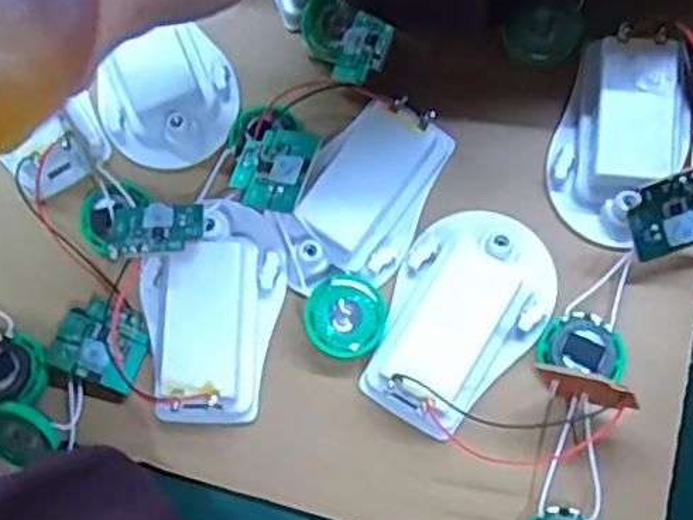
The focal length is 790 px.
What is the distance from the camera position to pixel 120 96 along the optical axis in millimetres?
294

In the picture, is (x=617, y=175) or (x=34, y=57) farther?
(x=617, y=175)

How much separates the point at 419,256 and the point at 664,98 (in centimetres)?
10.2

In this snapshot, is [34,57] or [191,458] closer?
[34,57]

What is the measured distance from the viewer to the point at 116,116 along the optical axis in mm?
298

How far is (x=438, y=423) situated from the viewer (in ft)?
0.876

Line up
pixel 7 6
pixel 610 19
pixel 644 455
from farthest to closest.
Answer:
pixel 610 19, pixel 644 455, pixel 7 6

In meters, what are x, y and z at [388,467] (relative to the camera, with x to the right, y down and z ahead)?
(0.015, 0.072, 0.276)

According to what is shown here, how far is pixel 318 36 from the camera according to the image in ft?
1.004

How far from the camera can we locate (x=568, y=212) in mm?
291

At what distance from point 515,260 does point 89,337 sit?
154 mm

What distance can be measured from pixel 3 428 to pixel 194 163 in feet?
0.385

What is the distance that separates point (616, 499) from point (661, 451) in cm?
2.2

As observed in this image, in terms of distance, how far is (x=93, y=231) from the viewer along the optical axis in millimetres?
289

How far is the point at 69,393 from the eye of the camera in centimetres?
28.0

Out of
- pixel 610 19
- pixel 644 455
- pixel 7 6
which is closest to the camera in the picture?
pixel 7 6

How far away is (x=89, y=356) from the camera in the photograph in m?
0.277

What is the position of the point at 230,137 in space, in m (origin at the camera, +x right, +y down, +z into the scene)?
(-0.045, -0.047, 0.301)

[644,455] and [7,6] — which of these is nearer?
[7,6]

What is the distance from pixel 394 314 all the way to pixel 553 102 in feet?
0.335

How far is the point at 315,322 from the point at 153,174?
0.087 metres

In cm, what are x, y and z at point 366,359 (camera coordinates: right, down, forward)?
(0.7, 3.5, 28.0)

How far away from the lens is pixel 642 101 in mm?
282
